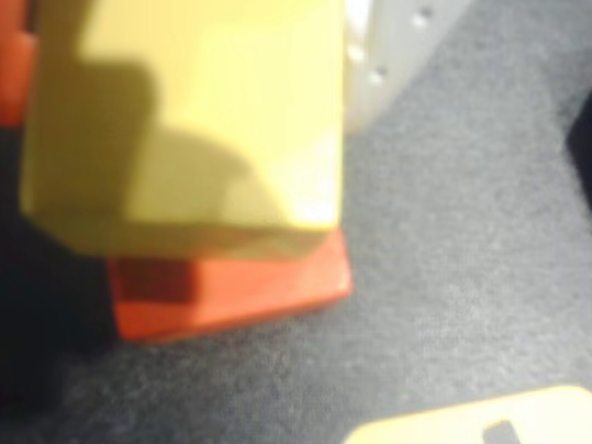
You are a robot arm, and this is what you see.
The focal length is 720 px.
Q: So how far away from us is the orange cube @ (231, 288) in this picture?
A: About 3.3 cm from the camera.
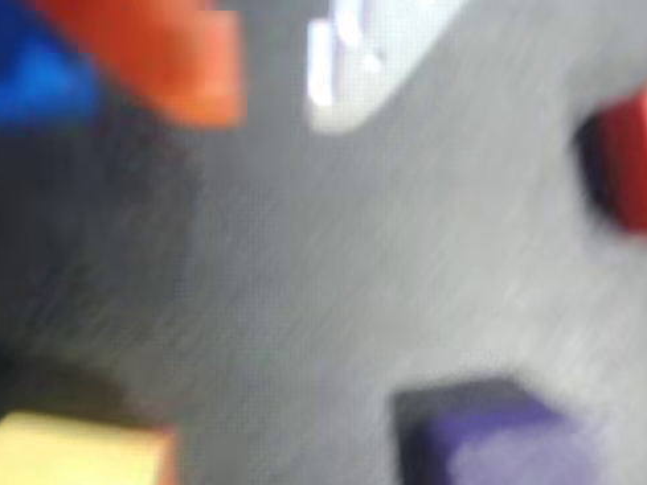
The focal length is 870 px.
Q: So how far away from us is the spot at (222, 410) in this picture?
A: About 12.1 cm from the camera.
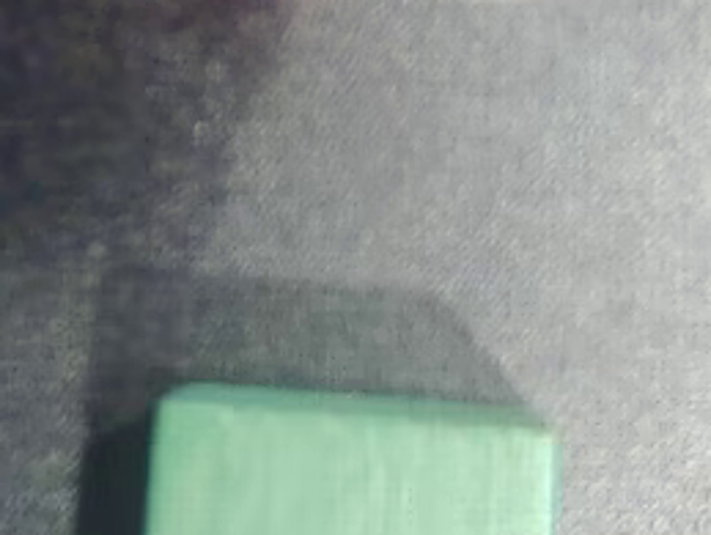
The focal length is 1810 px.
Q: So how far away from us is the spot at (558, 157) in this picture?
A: About 11.8 cm from the camera.
